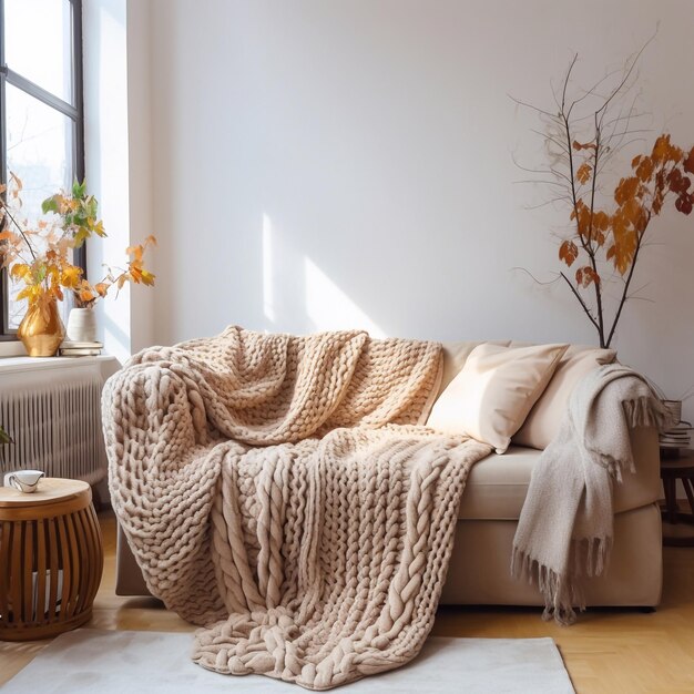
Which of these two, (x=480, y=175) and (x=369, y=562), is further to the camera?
(x=480, y=175)

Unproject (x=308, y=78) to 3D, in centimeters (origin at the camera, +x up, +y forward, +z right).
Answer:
(122, 377, -17)

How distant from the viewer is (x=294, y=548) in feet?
7.66

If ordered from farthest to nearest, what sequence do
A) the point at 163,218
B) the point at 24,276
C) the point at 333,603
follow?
the point at 163,218, the point at 24,276, the point at 333,603

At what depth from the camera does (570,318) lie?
12.0ft

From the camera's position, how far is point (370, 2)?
3.73 metres

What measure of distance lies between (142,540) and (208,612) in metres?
0.28

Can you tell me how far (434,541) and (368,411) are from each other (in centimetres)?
81

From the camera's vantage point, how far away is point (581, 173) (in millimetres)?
3434

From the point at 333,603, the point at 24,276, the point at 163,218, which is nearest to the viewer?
the point at 333,603

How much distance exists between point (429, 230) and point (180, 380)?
1.58 m

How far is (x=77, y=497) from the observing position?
228 cm

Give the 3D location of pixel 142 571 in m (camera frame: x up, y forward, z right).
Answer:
(-0.63, 2.34, -0.58)

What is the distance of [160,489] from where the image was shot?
2.36 meters

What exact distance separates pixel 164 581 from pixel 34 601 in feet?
1.14

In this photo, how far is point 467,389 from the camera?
9.45 ft

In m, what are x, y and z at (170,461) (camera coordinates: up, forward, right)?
(-0.33, 2.41, -0.51)

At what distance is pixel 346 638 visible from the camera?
213 cm

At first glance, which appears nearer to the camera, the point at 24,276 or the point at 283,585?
the point at 283,585

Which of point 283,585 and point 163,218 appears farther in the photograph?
point 163,218

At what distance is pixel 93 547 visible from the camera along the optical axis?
2.32m

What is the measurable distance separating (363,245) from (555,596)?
194cm

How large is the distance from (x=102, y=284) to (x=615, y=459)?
2199mm
